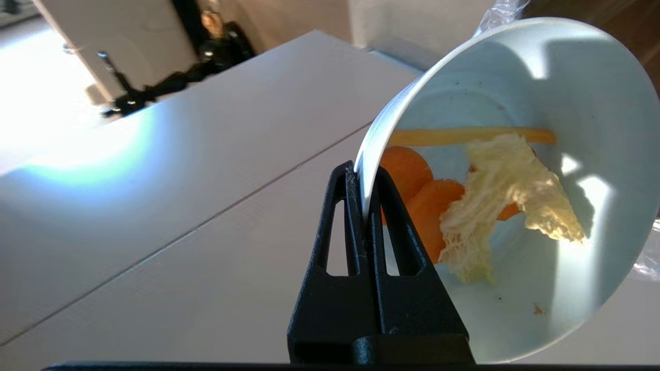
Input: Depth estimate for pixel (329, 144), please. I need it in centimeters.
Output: roughly 47.3cm
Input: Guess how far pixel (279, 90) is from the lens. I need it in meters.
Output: roughly 0.575m
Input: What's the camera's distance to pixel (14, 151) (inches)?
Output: roughly 62.3in
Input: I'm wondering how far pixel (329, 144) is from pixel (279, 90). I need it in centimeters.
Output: roughly 17.2cm
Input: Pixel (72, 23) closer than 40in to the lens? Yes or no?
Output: no
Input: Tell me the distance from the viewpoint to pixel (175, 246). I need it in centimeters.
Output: roughly 38.3cm
